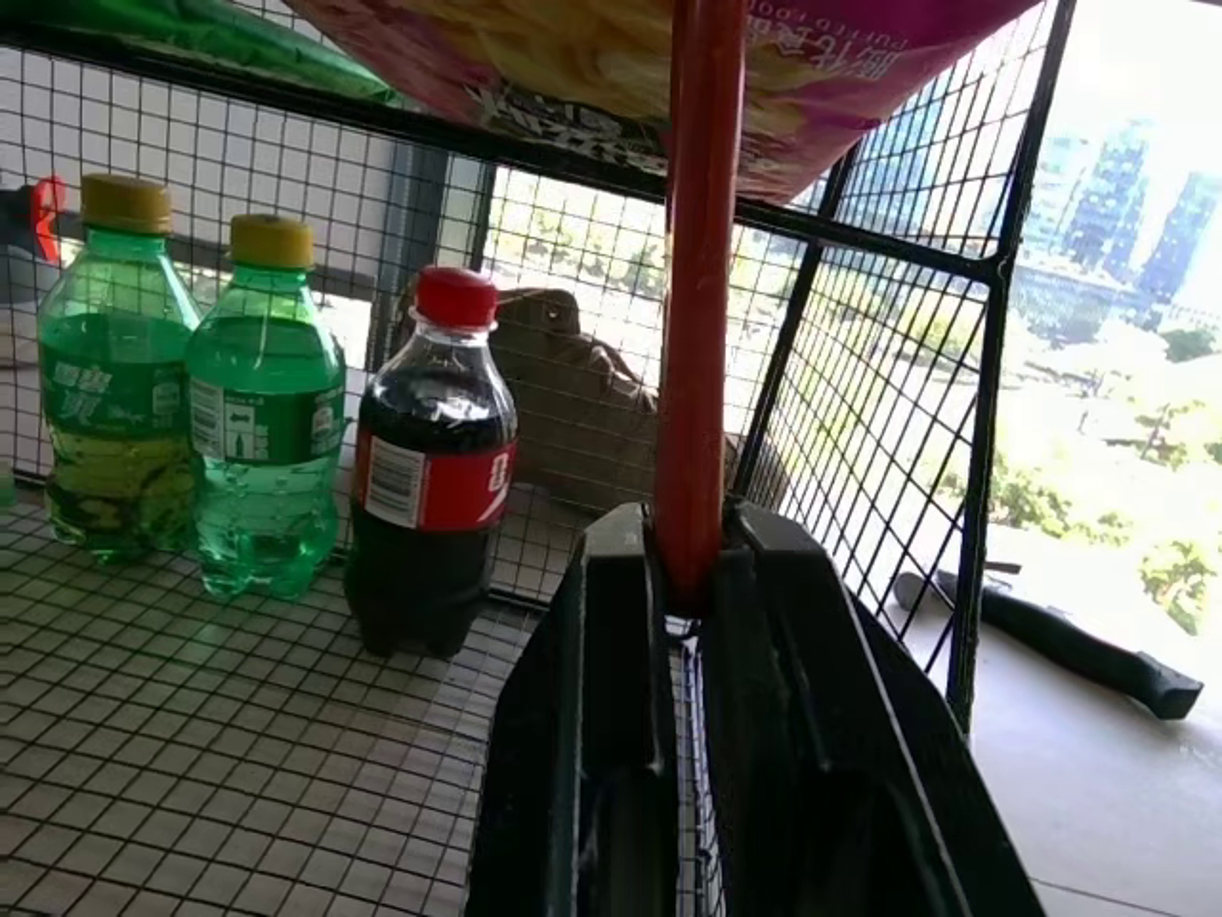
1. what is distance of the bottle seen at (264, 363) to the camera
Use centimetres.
28.6 cm, roughly.
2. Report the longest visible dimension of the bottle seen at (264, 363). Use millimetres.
Approximately 156 mm.
